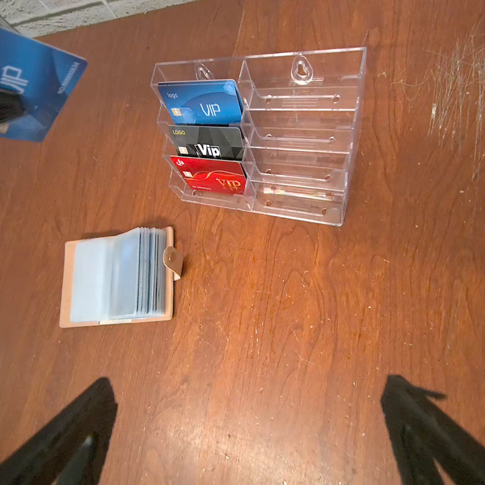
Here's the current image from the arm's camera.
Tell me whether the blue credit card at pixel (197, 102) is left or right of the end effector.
left
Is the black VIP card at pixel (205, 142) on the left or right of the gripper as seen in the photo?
left
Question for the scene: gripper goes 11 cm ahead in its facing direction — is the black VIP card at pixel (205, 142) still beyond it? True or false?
true
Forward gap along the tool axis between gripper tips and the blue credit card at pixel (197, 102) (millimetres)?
approximately 238 mm
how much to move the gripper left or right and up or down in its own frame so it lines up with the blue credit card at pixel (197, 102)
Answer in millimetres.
55 mm left and 80 mm up
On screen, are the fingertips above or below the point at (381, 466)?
above
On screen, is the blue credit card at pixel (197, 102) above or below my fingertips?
above
